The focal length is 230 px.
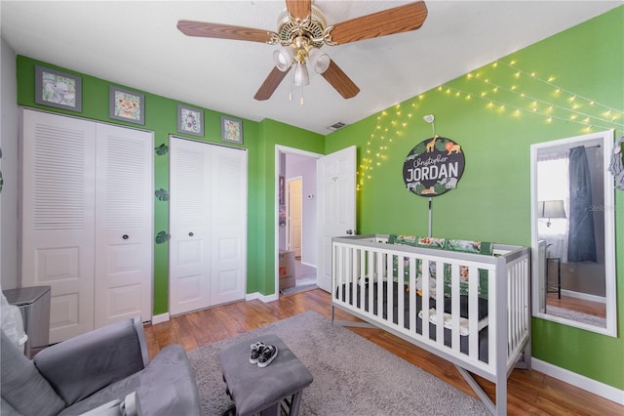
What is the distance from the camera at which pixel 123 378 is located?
1.20 m

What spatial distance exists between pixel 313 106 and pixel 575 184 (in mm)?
2405

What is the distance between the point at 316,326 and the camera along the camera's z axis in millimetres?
2332

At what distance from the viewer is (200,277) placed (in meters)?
2.77

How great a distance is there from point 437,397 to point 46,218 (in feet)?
10.9

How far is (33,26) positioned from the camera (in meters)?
1.58

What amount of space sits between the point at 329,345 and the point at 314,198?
10.9ft

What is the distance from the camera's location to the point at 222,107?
281cm

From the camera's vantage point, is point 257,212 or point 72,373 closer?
point 72,373

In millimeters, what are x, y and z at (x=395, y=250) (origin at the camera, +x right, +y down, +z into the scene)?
(676, 344, 1834)

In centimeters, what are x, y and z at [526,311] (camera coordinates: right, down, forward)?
(161, 77, 170)

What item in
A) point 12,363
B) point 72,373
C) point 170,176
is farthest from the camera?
point 170,176

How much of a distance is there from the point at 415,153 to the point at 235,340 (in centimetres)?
261

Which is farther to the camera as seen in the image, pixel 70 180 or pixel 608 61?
pixel 70 180

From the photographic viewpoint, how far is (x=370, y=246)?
2012 mm

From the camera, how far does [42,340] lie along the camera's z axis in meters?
1.59

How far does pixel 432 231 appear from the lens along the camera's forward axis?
233cm

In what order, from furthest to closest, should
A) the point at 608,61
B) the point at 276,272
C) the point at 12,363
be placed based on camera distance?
the point at 276,272
the point at 608,61
the point at 12,363

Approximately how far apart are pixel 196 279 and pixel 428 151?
3019mm

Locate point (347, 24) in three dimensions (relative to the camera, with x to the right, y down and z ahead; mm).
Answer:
(181, -932, 1153)

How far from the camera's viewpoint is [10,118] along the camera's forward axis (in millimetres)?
1746

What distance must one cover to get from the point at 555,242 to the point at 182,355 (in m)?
2.61
